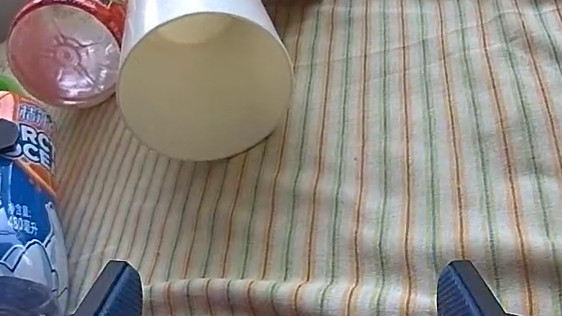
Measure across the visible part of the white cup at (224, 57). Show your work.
Actual size ≈ 6.9 cm
Opposite edges: (123, 44), (291, 67)
Apparent size = √((291 - 123)² + (67 - 44)²) = 170 px
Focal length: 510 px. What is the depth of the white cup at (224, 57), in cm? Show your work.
Depth = focal length · actual size / apparent size = 510 · 6.9 / 170 = 20.7 cm
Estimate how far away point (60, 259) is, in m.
0.212
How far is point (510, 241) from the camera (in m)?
0.138
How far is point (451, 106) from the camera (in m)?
0.187
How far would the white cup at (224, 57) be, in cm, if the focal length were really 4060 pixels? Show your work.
Depth = focal length · actual size / apparent size = 4060 · 6.9 / 170 = 164.8 cm
